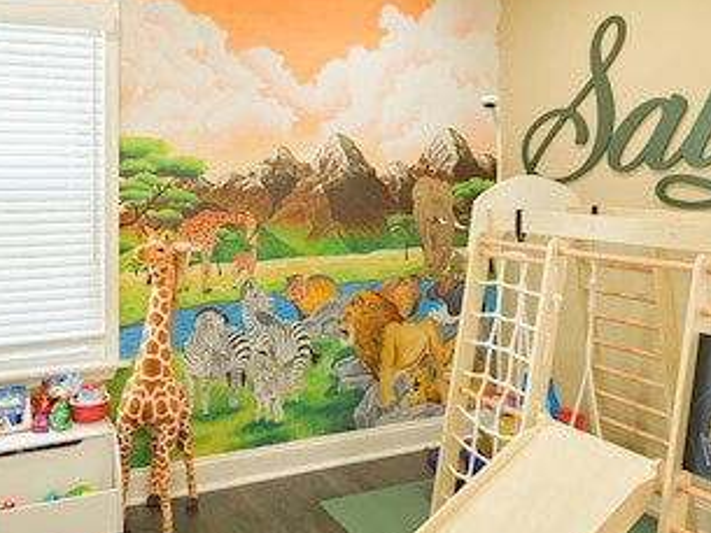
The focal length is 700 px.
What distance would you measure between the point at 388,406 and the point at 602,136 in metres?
1.69

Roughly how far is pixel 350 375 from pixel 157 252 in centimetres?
125

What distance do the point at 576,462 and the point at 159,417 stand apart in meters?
1.58

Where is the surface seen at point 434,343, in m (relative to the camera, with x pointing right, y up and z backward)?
(0.39, -0.39, -3.84)

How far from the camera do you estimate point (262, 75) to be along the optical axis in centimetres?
315

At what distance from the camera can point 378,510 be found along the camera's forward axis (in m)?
3.20

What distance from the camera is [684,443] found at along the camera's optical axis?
7.21 ft

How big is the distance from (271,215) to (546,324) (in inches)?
53.0

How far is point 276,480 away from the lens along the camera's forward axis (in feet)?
11.2

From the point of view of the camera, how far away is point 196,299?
10.3ft

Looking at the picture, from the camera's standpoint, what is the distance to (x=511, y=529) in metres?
2.27

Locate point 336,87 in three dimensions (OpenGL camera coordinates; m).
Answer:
(-0.10, 0.88, -3.37)

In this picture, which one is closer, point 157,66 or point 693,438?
point 693,438

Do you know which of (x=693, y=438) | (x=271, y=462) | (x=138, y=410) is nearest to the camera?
(x=693, y=438)

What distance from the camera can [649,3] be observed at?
3.10 m

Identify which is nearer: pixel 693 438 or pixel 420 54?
pixel 693 438

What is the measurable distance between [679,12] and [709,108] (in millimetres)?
432

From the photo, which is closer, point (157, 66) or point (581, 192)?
point (157, 66)

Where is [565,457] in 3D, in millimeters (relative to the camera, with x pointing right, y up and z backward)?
(648, -594, -2409)

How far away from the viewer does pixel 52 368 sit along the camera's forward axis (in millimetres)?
2798

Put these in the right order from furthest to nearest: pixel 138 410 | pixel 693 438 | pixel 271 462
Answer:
pixel 271 462
pixel 138 410
pixel 693 438

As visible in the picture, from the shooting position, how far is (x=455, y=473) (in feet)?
9.41

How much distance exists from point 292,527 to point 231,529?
0.82 feet
